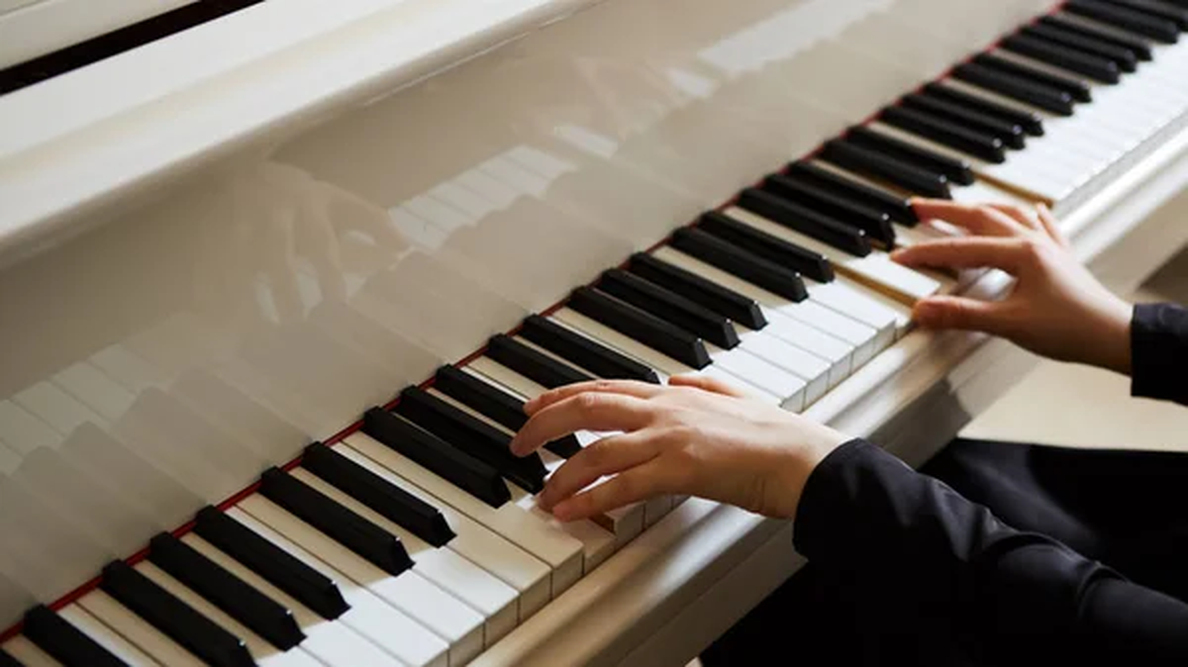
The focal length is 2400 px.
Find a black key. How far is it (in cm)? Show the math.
Pixel: (226, 590)
Edge pixels: (153, 541), (299, 642)
Apparent span = sqrt((299 - 153)**2 + (642 - 541)**2) = 178 px
Actual span ~ 8.6 cm
Distance from the camera = focal length * actual span / apparent span = 2400 * 8.6 / 178 = 116.0 cm
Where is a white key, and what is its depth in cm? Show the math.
Pixel: (488, 515)
Edge pixels: (349, 436), (581, 569)
Apparent span = sqrt((581 - 349)**2 + (569 - 436)**2) = 267 px
Actual span ~ 13.4 cm
Distance from the camera = focal length * actual span / apparent span = 2400 * 13.4 / 267 = 120.4 cm
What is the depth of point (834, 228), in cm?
146.3
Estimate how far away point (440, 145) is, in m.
1.240
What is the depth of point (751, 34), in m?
1.433
